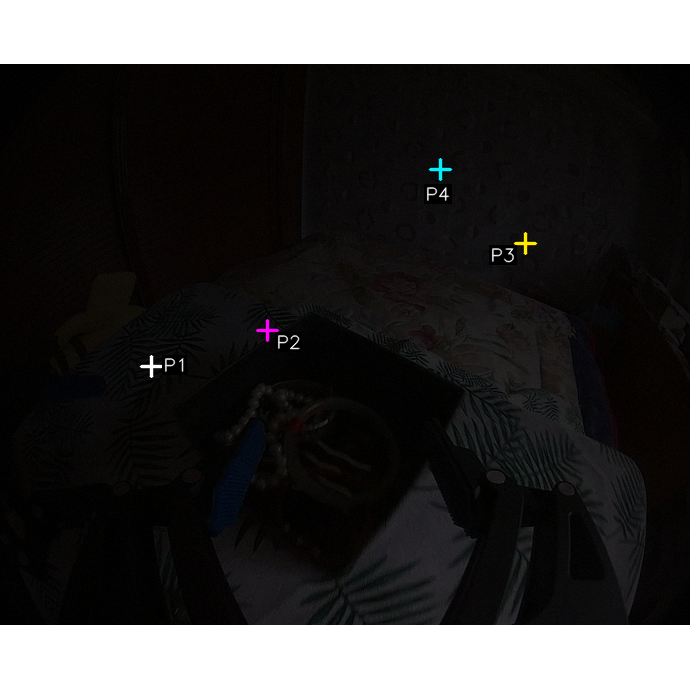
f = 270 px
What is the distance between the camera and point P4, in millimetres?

1365 millimetres

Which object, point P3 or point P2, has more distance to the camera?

Point P3

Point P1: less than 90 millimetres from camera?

No

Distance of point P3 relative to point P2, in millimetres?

1854 millimetres

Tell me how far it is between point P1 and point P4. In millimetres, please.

1889 millimetres

